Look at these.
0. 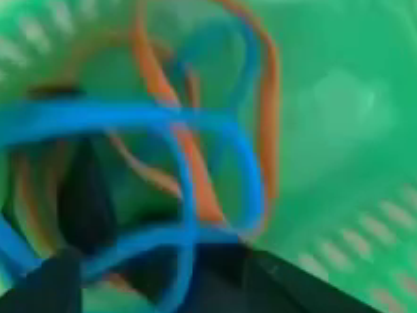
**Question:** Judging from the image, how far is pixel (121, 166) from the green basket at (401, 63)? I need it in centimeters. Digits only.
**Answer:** 8.7

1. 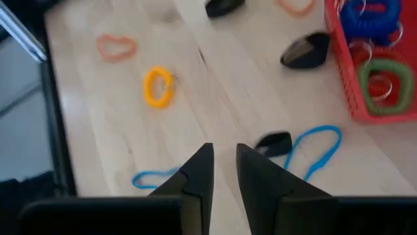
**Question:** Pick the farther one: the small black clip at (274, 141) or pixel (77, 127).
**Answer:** pixel (77, 127)

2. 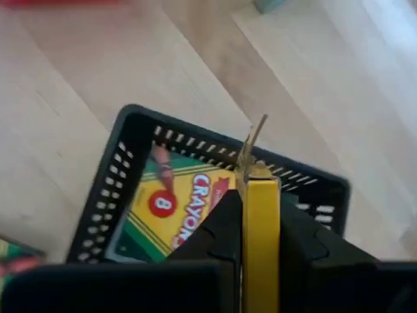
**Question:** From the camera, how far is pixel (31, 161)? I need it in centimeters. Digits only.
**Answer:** 18.8

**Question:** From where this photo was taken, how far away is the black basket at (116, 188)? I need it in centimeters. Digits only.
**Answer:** 16.4

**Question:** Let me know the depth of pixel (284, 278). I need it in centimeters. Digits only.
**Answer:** 7.5

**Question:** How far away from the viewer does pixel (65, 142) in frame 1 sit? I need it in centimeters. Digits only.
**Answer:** 31.0

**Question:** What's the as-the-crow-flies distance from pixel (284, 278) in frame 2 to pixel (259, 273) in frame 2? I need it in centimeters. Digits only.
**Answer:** 0.7

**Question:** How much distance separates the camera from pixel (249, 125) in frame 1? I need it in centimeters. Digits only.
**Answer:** 23.2

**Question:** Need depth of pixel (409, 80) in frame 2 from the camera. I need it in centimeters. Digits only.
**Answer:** 29.0

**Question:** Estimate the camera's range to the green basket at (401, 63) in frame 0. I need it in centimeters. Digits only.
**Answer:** 18.8

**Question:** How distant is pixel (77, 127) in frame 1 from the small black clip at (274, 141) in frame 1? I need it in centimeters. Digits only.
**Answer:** 27.8

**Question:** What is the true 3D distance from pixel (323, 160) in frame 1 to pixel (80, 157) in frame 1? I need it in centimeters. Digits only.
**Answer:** 30.3

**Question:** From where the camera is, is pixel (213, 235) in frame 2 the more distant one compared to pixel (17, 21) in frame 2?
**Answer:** No

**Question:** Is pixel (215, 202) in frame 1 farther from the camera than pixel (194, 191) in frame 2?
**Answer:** Yes

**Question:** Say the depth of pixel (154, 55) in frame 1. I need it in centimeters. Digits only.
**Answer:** 30.1

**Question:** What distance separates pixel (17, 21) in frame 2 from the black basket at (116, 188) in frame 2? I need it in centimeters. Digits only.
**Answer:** 13.7

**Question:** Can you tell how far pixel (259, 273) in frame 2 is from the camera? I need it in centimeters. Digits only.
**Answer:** 7.3

